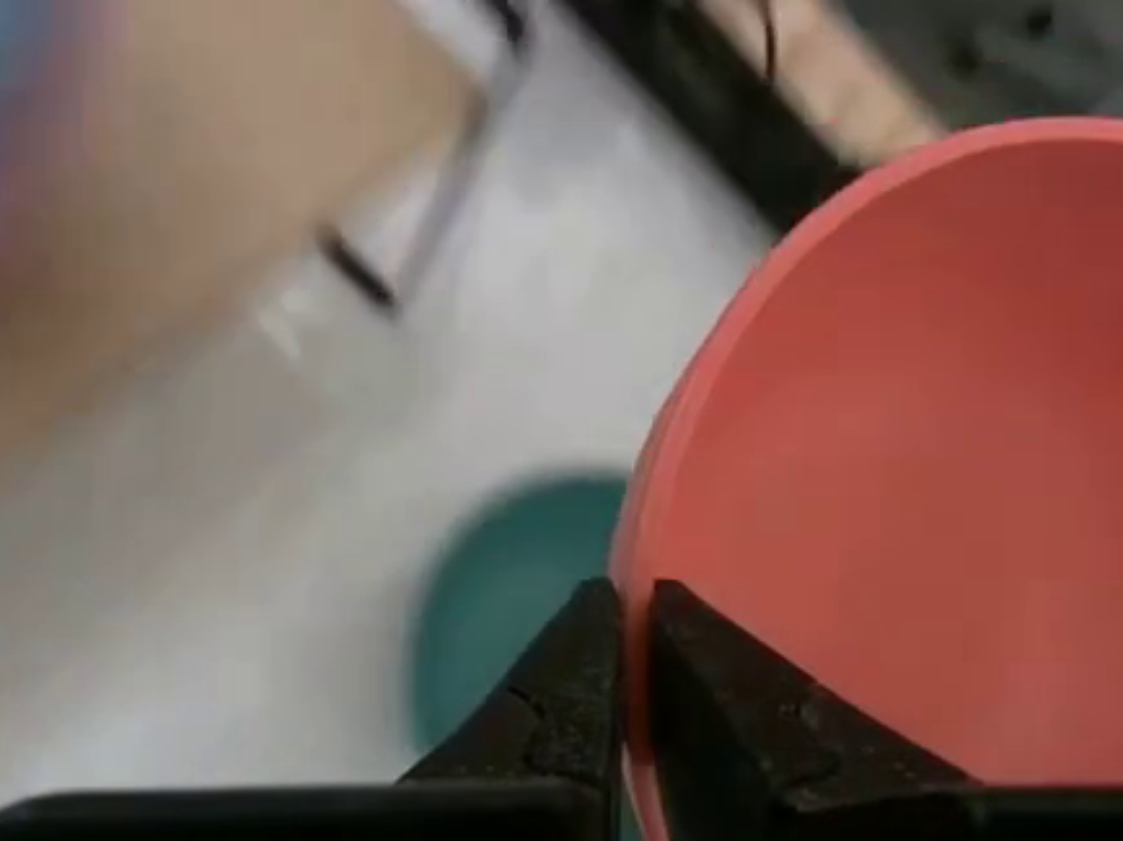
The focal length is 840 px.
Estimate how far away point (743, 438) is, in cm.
13.2
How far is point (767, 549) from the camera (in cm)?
13.8
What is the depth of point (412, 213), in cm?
41.0
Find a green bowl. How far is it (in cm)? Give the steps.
Location: (529, 547)
Edges: (409, 681), (604, 477)
Size in pixels = √((604 − 409)² + (681 − 477)²) = 282 px
Real size ≈ 13.4 cm
Depth = focal length × real size ÷ size in pixels = 840 × 13.4 ÷ 282 = 39.9 cm
